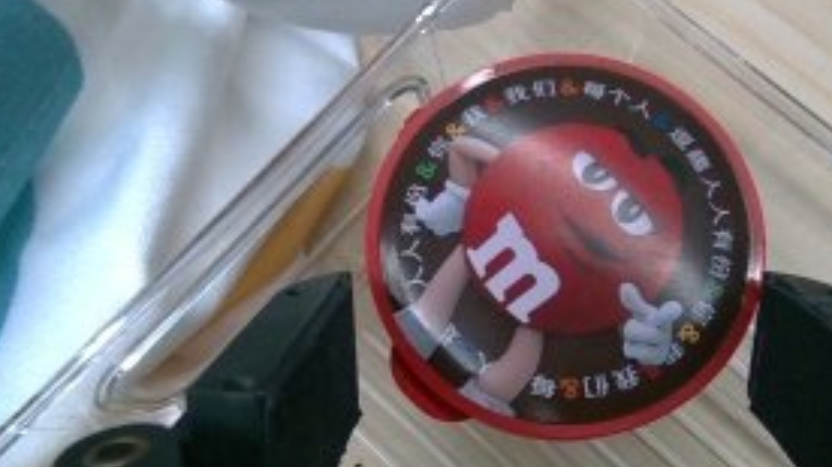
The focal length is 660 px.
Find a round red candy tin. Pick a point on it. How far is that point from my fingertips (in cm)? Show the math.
Where the fingertips would meet: at (551, 312), depth ≈ 11.2 cm
Round red candy tin: at (565, 215), depth ≈ 8.5 cm
Forward = object depth - fingertip depth = 8.5 - 11.2 = -2.7 cm
Right of the fingertips ≈ 0.0 cm
Down from the fingertips ≈ -1.4 cm
Total distance = √(forward² + right² + down²) = √((-2.7)² + 0.0² + (-1.4)²) = 3.0 cm
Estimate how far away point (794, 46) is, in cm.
19.8
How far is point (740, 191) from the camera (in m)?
0.09
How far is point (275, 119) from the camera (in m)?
0.16
